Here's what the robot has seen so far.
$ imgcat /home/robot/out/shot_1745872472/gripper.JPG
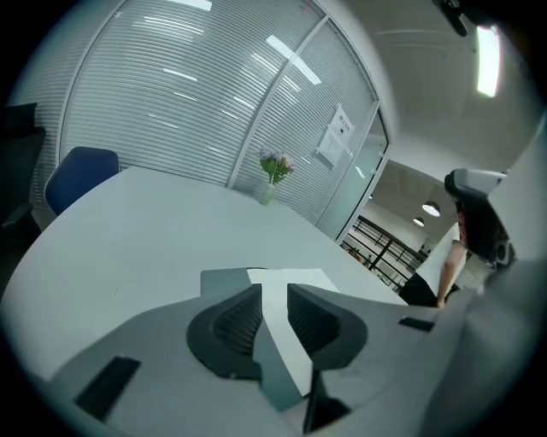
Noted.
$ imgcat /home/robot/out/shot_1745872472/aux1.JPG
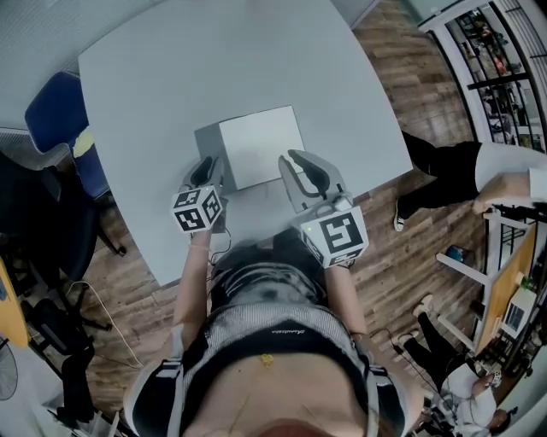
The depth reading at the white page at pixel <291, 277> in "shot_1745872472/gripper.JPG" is twenty-eight centimetres.
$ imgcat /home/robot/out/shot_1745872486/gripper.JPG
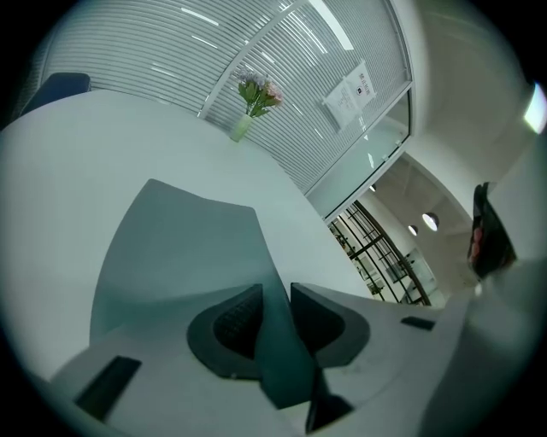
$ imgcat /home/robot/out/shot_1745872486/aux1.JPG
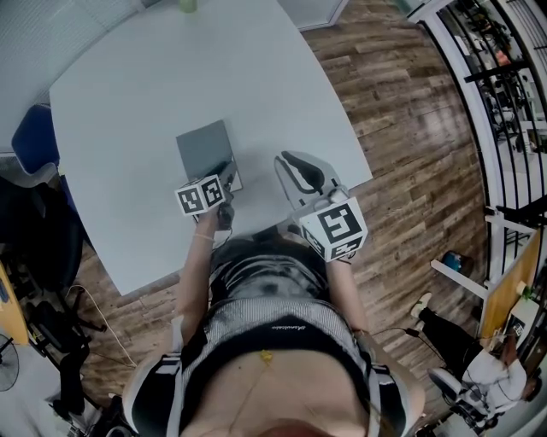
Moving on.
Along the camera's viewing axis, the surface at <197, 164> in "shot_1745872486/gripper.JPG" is twenty-two centimetres out.
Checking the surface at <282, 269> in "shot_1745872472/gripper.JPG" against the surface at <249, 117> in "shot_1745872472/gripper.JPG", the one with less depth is the surface at <282, 269> in "shot_1745872472/gripper.JPG".
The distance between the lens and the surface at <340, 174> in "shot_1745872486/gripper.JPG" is one hundred thirty-four centimetres.
